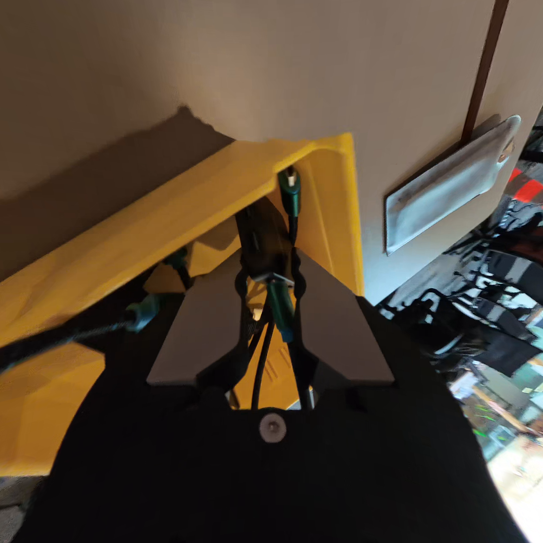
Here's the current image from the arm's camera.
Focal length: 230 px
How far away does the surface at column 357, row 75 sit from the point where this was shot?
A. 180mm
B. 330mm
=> A
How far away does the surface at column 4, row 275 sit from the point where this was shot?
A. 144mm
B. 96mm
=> A
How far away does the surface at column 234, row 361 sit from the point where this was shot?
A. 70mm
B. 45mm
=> A
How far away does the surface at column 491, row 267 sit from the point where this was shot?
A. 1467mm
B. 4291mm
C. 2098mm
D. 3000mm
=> C
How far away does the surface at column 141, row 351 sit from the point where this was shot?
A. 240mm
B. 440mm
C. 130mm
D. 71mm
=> D
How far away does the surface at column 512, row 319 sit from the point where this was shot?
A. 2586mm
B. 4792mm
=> A
